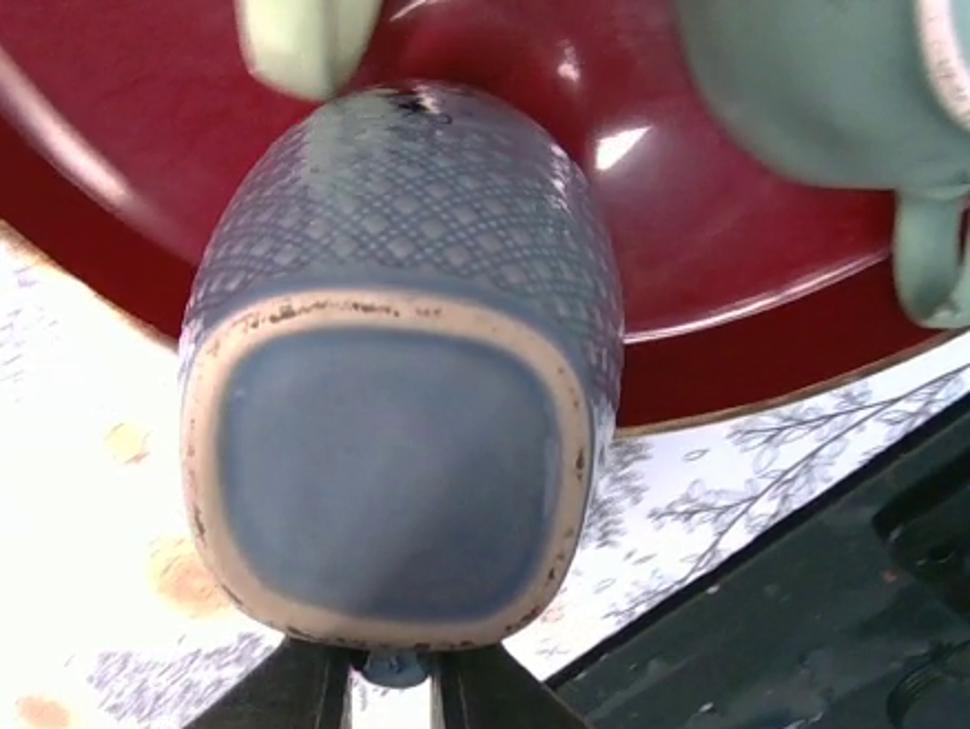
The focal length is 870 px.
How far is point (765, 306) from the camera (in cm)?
19.6
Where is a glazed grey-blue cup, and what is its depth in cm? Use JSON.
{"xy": [404, 333], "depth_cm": 8.4}
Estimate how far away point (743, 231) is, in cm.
18.8
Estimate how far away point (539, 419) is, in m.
0.087
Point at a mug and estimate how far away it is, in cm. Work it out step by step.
Pixel: (306, 1)
Edge pixels: (238, 23), (375, 23)
Apparent span = 375 − 238 = 137 px
Actual span ≈ 2.2 cm
Depth = focal length × actual span / apparent span = 870 × 2.2 / 137 = 14.0 cm
